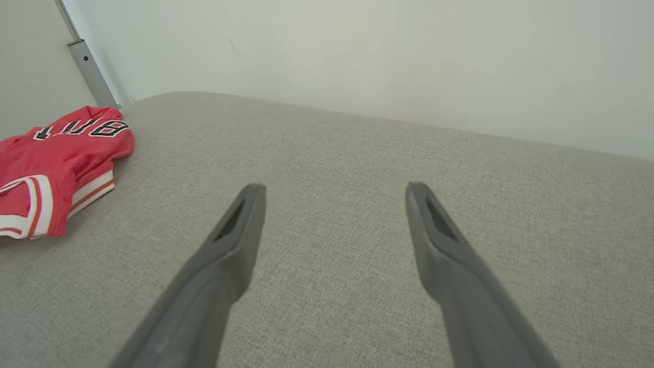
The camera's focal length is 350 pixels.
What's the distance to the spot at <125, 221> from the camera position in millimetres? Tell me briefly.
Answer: 302 millimeters, roughly.
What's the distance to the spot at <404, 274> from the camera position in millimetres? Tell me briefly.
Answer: 223 millimeters, roughly.
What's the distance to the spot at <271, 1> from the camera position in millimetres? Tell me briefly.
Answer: 552 millimeters, roughly.
